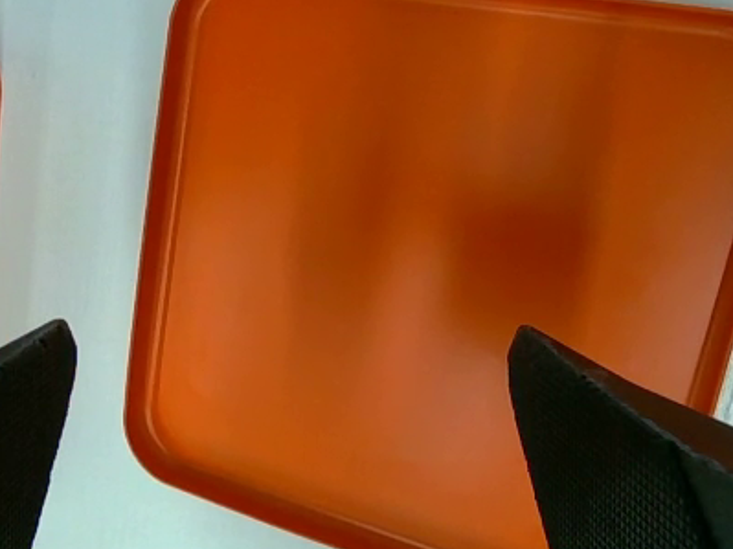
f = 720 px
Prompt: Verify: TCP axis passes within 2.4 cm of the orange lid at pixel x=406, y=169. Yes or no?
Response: no

